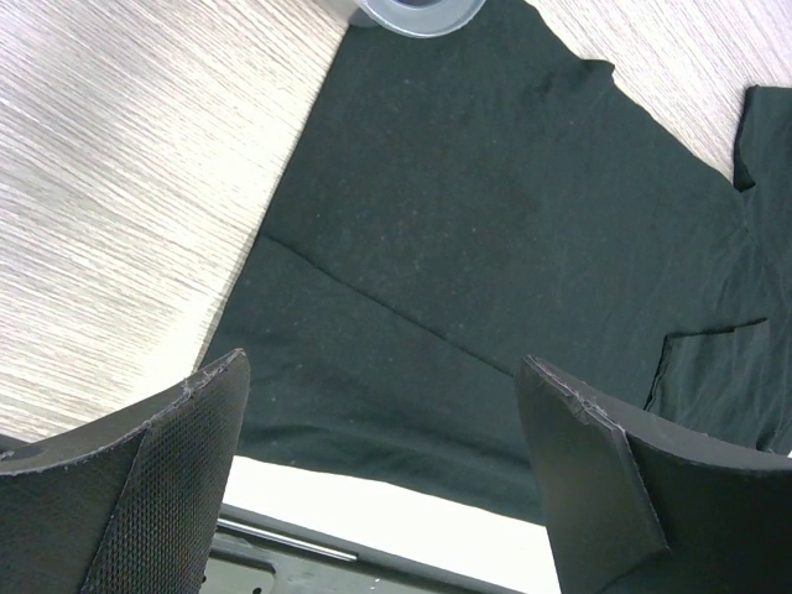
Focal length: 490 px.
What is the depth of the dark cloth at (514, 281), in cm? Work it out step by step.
True span ≈ 36.7 cm
Opposite edges: (423, 490), (610, 65)
Apparent span = √((610 − 423)² + (490 − 65)²) = 464 px
Depth = focal length × true span / apparent span = 490 × 36.7 / 464 = 38.8 cm
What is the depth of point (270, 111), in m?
0.28
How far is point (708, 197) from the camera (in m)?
0.46
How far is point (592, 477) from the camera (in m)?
0.09
